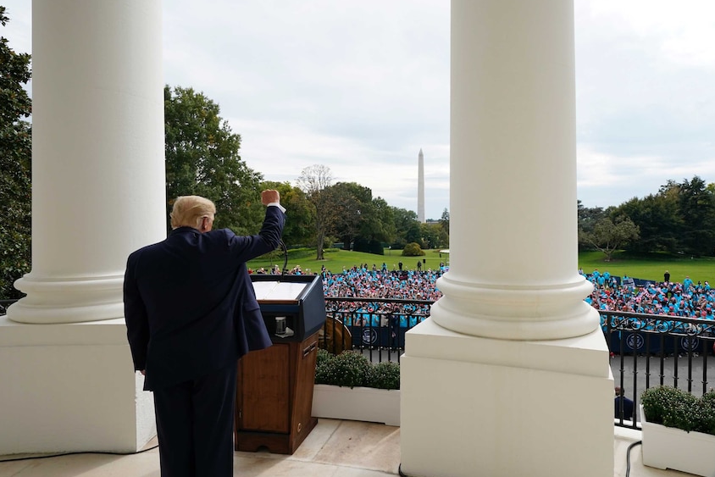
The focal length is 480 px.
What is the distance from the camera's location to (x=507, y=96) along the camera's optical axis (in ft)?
14.7

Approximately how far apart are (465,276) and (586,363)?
4.34ft

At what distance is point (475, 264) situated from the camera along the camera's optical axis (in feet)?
15.5

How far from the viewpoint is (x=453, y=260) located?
5003 millimetres

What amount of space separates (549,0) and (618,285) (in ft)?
85.9

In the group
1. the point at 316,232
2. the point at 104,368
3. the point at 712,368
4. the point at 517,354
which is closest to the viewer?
the point at 517,354

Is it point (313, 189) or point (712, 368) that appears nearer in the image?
point (712, 368)

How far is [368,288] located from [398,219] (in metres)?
16.5

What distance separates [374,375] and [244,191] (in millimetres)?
34475

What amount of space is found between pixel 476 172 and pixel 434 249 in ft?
108

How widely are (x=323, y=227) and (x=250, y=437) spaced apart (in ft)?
82.5

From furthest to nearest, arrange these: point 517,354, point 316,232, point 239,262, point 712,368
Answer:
point 316,232 > point 712,368 > point 517,354 > point 239,262

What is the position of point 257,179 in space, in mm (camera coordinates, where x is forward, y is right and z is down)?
(40944, -8633, -5096)

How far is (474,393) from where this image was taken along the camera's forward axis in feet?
14.9

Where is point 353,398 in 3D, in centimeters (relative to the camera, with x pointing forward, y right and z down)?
(633, -5, 213)

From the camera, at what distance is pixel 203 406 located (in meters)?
3.63

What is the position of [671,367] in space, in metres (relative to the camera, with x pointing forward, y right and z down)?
(18.82, 12.41, 5.09)

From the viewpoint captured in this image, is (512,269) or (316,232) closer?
(512,269)

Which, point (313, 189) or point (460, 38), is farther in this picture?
point (313, 189)

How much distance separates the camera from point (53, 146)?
221 inches

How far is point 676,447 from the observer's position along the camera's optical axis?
16.4 ft

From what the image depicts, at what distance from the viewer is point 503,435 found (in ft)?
14.6

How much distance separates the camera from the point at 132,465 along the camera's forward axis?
517cm
